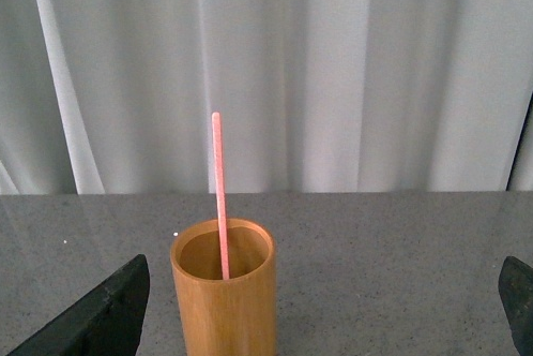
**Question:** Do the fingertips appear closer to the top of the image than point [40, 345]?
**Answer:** Yes.

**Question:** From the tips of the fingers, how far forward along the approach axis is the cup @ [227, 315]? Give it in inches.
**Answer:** Around 5.9in to go.

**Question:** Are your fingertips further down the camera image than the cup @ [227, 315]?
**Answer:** No.

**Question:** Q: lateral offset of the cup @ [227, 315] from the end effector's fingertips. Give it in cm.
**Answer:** From here, 4.9cm to the left.

